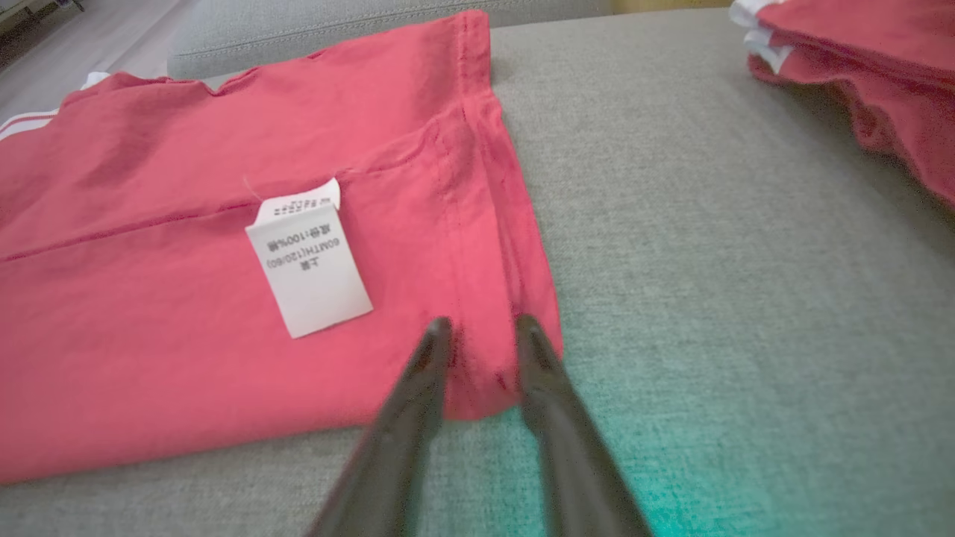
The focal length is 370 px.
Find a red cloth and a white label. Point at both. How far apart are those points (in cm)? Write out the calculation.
Red cloth: at (157, 368), depth ≈ 10.3 cm
White label: at (300, 243), depth ≈ 10.1 cm
Gap across the image ≈ 5.6 cm
Depth gap = 10.3 − 10.1 = 0.2 cm
Distance = √(gap across the image² + depth gap²) = √(5.6² + 0.2²) = 5.6 cm
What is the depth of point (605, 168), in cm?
14.3
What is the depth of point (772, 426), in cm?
9.1
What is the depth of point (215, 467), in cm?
9.5
